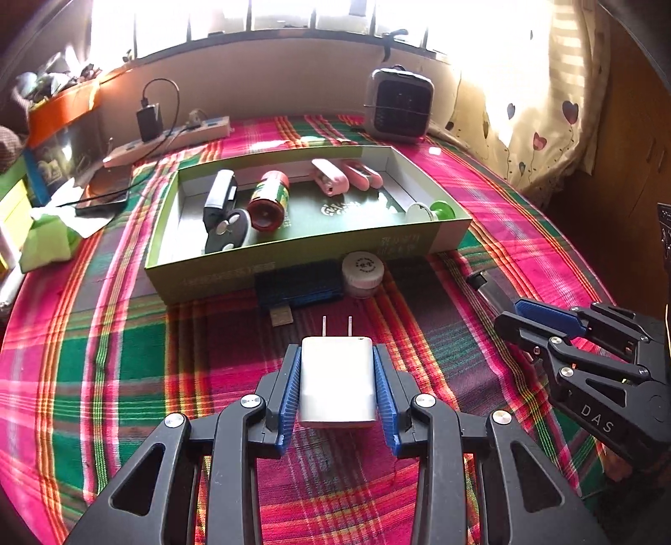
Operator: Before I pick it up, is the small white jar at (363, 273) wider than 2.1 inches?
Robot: no
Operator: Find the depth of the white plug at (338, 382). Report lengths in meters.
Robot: 0.100 meters.
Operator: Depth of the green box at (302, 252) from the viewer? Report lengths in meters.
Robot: Estimated at 0.155 meters.
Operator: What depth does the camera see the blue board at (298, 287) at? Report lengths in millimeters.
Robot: Roughly 153 millimeters from the viewpoint.
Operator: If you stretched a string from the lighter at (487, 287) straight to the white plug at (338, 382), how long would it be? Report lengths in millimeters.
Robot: Roughly 128 millimeters in a straight line.
